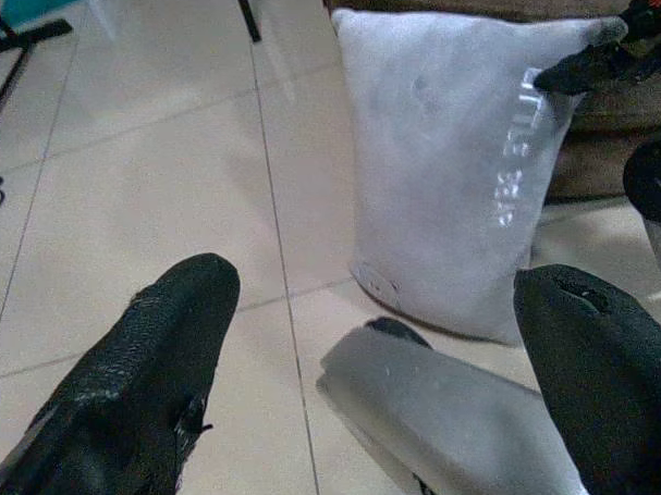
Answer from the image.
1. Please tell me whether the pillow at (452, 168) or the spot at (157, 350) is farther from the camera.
pillow at (452, 168)
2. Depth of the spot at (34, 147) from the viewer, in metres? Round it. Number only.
1.03
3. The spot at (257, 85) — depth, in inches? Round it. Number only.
39
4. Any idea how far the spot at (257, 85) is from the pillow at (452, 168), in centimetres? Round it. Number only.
67
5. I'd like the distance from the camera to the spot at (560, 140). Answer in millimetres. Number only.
422
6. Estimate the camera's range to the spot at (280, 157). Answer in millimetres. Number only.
858
